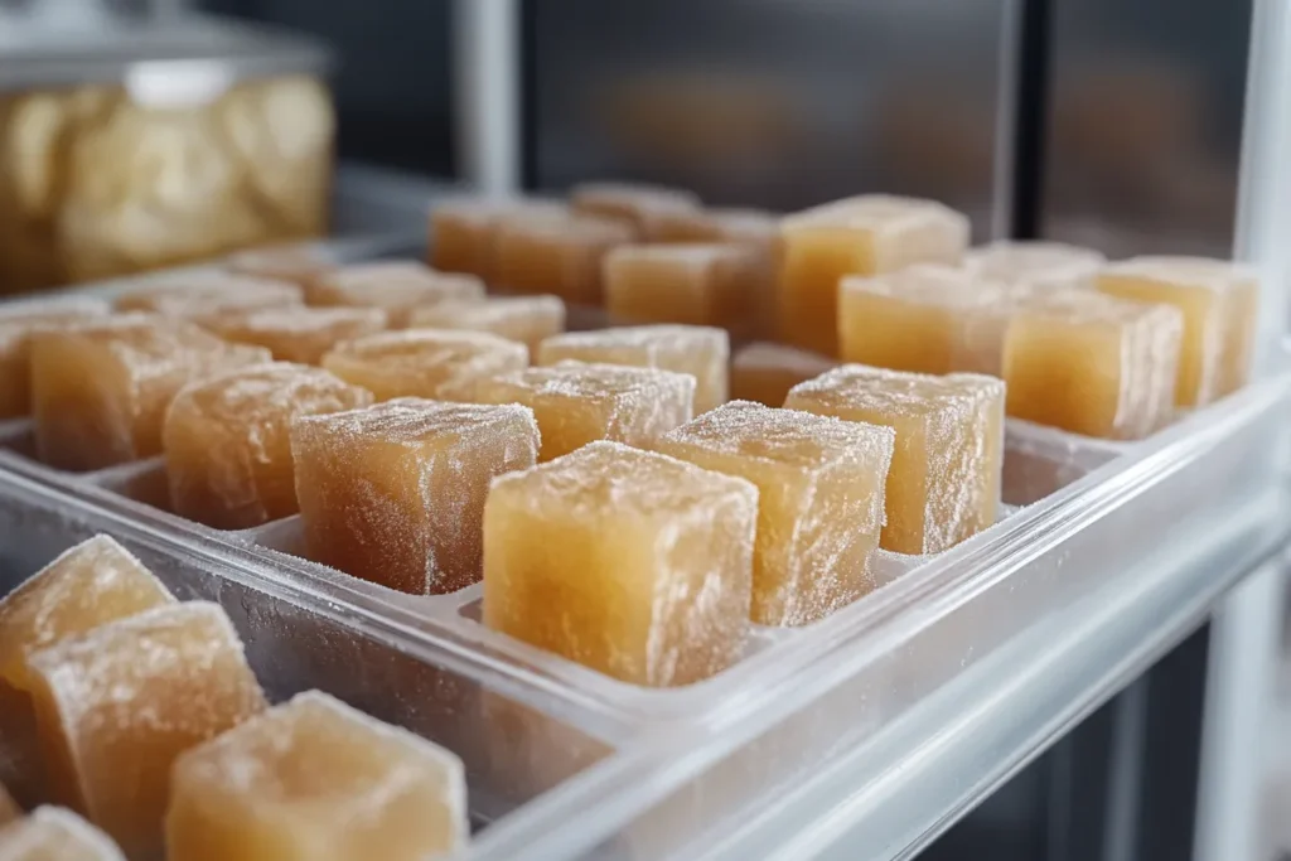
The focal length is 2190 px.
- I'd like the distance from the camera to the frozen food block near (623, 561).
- roughly 30.9 centimetres
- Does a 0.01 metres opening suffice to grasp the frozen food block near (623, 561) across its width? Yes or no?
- no
